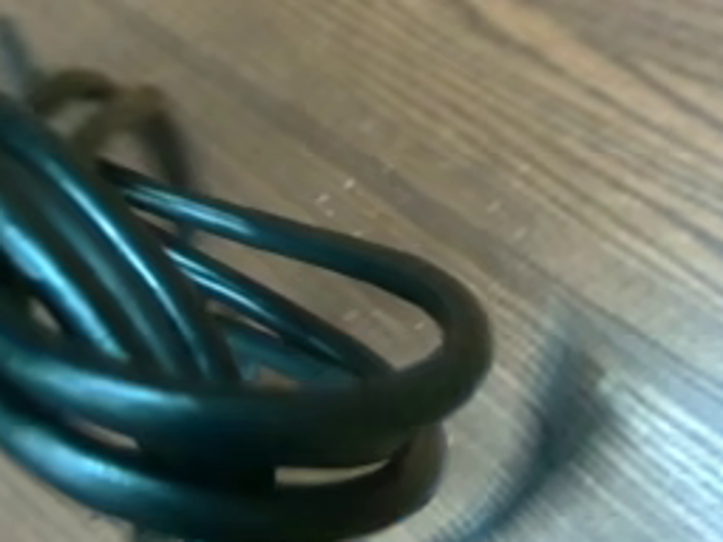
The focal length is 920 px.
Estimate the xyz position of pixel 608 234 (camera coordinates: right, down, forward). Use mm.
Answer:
(74, -11, 286)

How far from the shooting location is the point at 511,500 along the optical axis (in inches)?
10.62

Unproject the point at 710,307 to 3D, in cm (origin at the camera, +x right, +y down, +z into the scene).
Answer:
(9.8, 1.1, 26.8)

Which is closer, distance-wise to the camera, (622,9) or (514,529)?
(514,529)

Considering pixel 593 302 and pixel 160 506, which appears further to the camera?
pixel 593 302

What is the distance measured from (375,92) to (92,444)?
0.268m

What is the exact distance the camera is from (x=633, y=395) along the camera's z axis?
0.877ft

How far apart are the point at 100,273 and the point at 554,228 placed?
222 millimetres

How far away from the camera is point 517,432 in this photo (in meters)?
0.276

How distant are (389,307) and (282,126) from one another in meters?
0.089

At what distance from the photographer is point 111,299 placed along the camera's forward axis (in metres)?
0.087

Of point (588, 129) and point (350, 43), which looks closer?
point (588, 129)

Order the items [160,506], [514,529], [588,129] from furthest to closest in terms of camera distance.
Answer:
[588,129], [514,529], [160,506]

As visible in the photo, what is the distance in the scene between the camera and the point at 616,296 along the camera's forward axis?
27.9 cm

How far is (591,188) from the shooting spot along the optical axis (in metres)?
0.293

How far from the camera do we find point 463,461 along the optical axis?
279 millimetres

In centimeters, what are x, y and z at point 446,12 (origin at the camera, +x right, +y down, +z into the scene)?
(3.0, -9.2, 33.6)

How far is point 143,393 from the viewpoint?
81 millimetres

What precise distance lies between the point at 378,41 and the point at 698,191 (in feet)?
0.420

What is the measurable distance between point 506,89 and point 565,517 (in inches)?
5.57

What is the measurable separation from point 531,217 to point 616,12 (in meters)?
0.075

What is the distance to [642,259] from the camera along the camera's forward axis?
0.279 meters

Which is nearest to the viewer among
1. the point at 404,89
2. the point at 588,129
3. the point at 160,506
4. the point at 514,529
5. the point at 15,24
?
the point at 160,506
